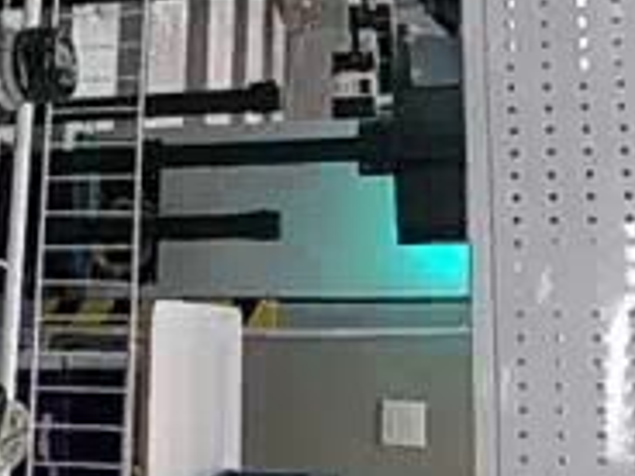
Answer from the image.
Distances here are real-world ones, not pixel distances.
1. Compute the norm of the vector from point x=491, y=191 to point x=464, y=422.
roughly 5.6 ft
2. how far away is point x=163, y=70 from point x=453, y=436
roughly 7.6 ft
3. camera to point x=319, y=294 distance pls
roughly 7.4 ft
4. What depth does the camera see point x=167, y=353 at?
roughly 4.2 ft
5. For the log: distance between point x=167, y=353 and point x=319, y=294?
roughly 3.3 ft
6. What margin of depth does point x=163, y=70 have over point x=491, y=191?
roughly 10.1 ft
7. Camera distance of point x=464, y=422?
roughly 6.9 ft
